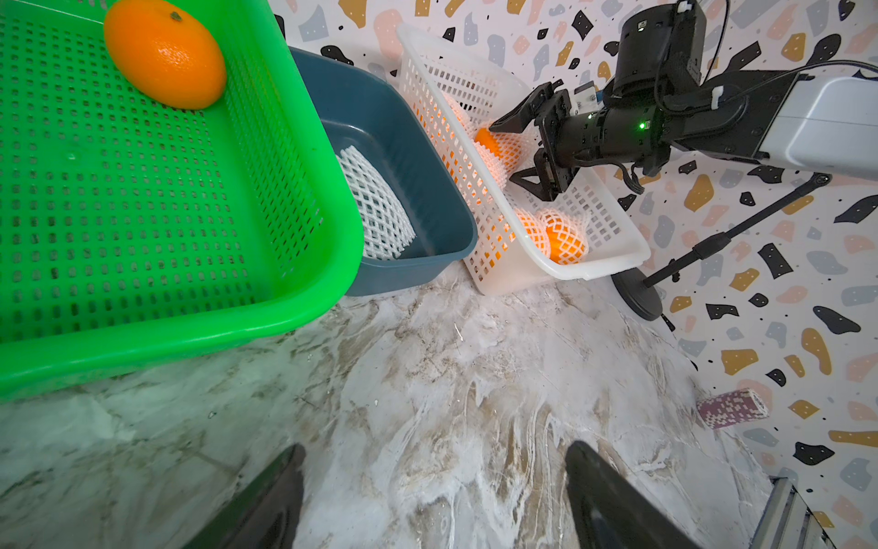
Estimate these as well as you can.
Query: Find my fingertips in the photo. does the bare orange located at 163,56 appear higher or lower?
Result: higher
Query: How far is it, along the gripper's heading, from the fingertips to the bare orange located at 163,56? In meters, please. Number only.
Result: 0.217
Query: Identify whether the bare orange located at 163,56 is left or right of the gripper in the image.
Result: left
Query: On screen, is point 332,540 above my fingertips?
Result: no
